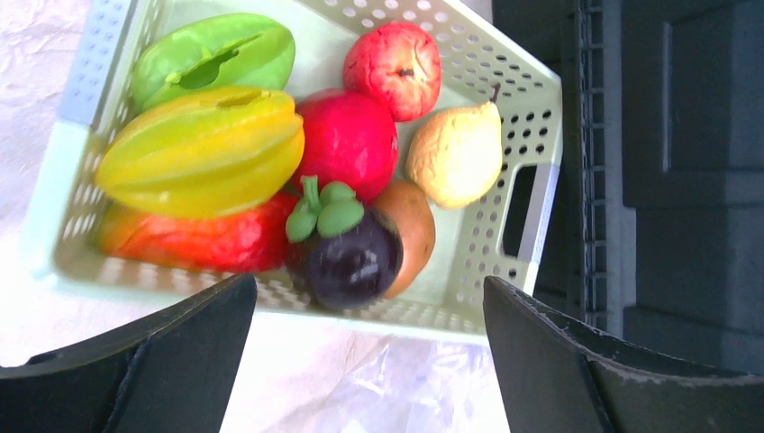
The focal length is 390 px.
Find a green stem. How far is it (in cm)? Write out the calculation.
Location: (309, 180)
Edge pixels: (308, 176), (313, 212)
Span in the image = sqrt((313 - 308)^2 + (212 - 176)^2) = 36 px
True span: about 1.9 cm
Distance = focal length * true span / span in the image = 390 * 1.9 / 36 = 20.6 cm
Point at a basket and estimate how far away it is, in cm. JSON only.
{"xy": [51, 243], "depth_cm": 14.6}
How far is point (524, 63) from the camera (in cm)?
28.3
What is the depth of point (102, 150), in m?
0.169
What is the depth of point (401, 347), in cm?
34.0
